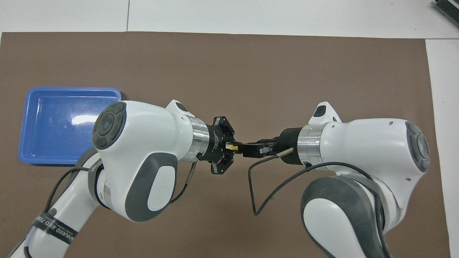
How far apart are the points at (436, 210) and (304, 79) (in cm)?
64.5
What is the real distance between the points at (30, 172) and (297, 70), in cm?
101.9
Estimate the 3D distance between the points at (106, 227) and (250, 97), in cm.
66.2
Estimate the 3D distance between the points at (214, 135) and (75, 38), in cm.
79.0
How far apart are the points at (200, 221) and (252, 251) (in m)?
0.199
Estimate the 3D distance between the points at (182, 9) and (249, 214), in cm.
80.2
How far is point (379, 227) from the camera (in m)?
0.303
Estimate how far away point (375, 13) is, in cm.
95.7
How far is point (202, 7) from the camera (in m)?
0.948
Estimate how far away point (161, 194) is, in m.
0.371
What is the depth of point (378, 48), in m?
0.932
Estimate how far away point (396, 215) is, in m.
0.345
